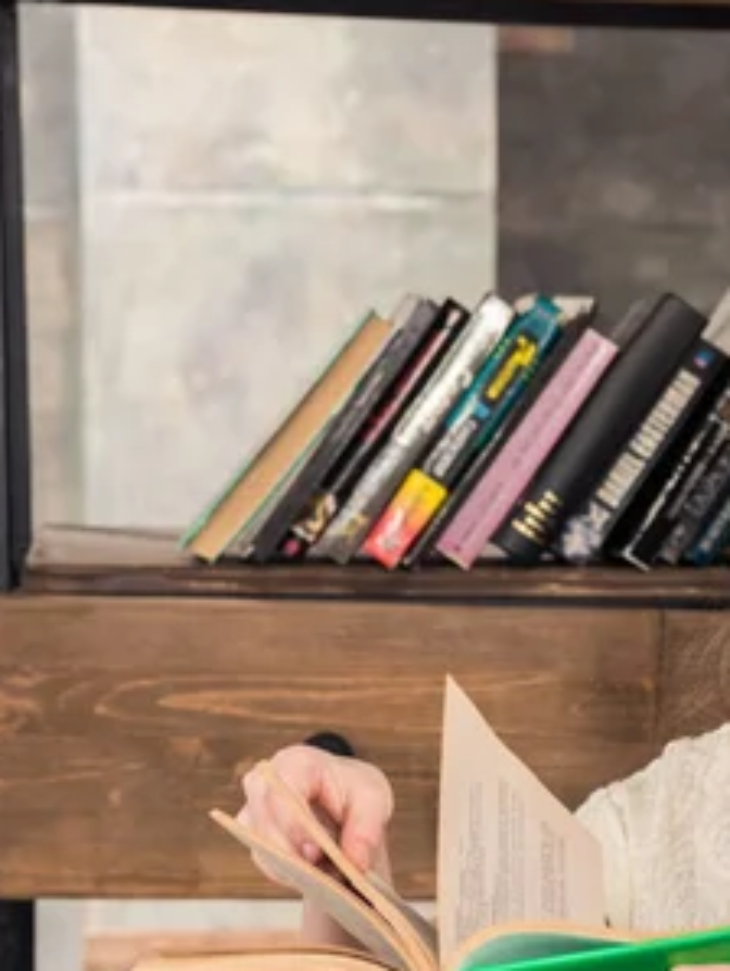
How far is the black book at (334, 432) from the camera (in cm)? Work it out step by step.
Edge pixels: (429, 301), (254, 559)
True size ~ 31.8 cm
Apparent size = sqrt((429 - 254)**2 + (559 - 301)**2) = 312 px
Focal length ~ 2610 px
Distance from the camera = focal length * true size / apparent size = 2610 * 31.8 / 312 = 266.0 cm
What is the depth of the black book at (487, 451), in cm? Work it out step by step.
Edge pixels: (583, 303), (416, 568)
True size ~ 32.1 cm
Apparent size = sqrt((583 - 416)**2 + (568 - 303)**2) = 313 px
Distance from the camera = focal length * true size / apparent size = 2610 * 32.1 / 313 = 267.7 cm
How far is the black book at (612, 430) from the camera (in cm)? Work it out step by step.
Edge pixels: (688, 304), (505, 561)
True size ~ 32.4 cm
Apparent size = sqrt((688 - 505)**2 + (561 - 304)**2) = 315 px
Distance from the camera = focal length * true size / apparent size = 2610 * 32.4 / 315 = 268.5 cm
